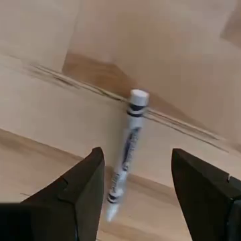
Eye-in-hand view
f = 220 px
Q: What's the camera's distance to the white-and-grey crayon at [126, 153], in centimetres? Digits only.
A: 12.9
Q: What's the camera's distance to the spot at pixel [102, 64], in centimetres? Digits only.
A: 10.8
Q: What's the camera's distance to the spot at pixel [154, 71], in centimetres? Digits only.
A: 10.9
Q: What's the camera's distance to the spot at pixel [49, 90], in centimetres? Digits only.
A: 11.4
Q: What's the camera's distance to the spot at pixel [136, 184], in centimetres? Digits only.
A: 14.1
